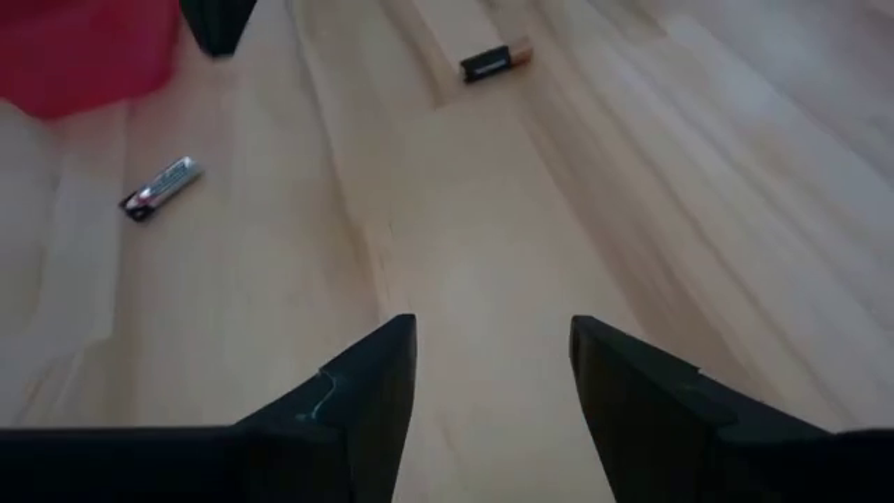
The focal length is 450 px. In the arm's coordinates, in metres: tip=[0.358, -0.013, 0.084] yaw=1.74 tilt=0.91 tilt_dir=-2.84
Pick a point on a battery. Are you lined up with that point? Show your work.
Battery: at (150, 196)
Where the gripper would land if lowered straight down: (515, 415)
Error right in the image ≈ -0.210 m
Error up in the image ≈ 0.130 m
Image right, in the arm's axes = (cos(yaw), sin(yaw)) = (cos(1.74), sin(1.74)) = (-0.168, 0.986)
Image up, in the arm's axes = (-sin(yaw), cos(yaw)) = (-0.986, -0.168)
Move = error right × image right + error up × image up = -0.210 × (-0.168, 0.986) + 0.130 × (-0.986, -0.168) = (-0.093, -0.229) m
New position = tip + move = (0.358, -0.013) + (-0.093, -0.229) = (0.265, -0.242) m
Distance to move = √((-0.093)² + (-0.229)²) = 0.247 m
Lined up (within 0.02 m)? 0.247 ≥ 0.02, so no
